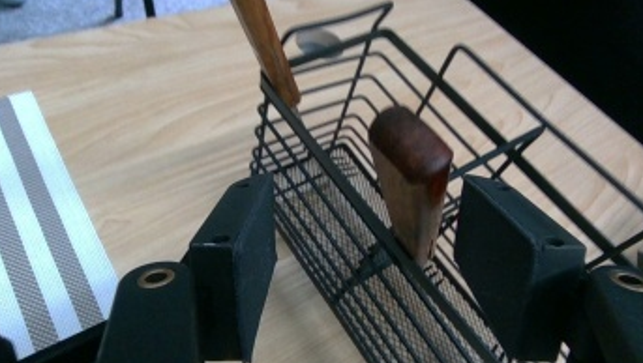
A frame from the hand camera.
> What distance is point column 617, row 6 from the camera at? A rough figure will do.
107 cm
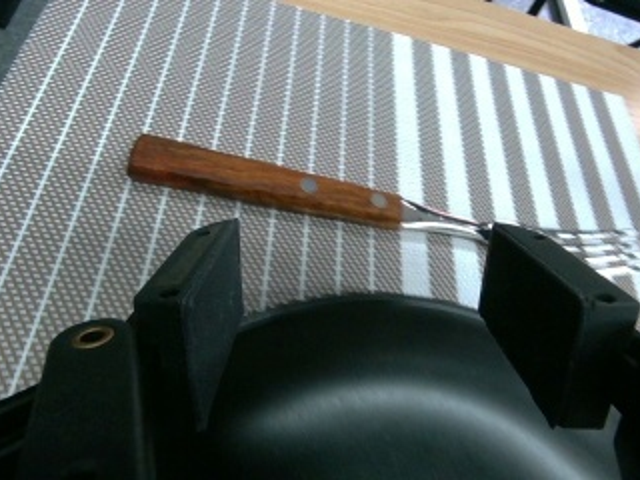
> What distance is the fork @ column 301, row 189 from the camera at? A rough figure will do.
16 cm
